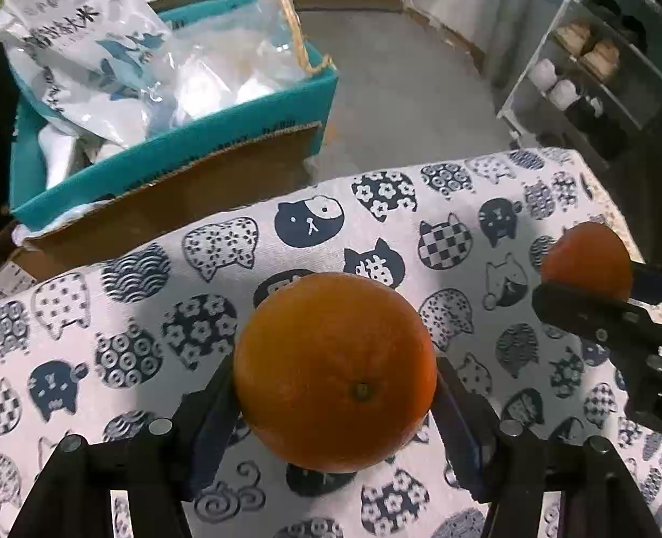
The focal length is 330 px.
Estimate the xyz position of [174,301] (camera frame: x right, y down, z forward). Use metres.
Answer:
(-0.084, 0.017, 0.164)

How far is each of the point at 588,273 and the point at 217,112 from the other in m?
0.291

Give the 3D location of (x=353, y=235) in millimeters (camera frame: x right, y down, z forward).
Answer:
(13, -19, 193)

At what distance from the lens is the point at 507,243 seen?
0.720 feet

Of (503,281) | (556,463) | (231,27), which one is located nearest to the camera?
(556,463)

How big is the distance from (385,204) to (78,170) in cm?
31.6

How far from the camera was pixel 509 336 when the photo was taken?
0.667 ft

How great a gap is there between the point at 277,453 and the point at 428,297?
0.461 ft

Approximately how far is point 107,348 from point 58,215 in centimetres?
17.4

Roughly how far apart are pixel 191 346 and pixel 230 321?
0.026 meters

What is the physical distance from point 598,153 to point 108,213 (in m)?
1.089

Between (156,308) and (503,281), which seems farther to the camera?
(503,281)

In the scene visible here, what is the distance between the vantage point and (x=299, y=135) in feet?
1.116

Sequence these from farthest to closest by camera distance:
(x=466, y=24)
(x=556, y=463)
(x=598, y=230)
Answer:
(x=466, y=24) > (x=598, y=230) > (x=556, y=463)

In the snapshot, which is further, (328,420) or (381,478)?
(381,478)

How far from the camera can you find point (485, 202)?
0.704ft

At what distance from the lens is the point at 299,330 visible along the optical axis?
86 mm

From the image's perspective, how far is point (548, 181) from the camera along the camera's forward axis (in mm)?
236

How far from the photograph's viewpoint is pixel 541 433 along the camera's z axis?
0.176 metres

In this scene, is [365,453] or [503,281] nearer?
[365,453]

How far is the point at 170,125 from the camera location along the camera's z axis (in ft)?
0.902

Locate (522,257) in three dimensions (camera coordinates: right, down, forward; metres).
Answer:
(0.146, -0.009, 0.224)

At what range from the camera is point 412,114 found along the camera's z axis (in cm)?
86.3
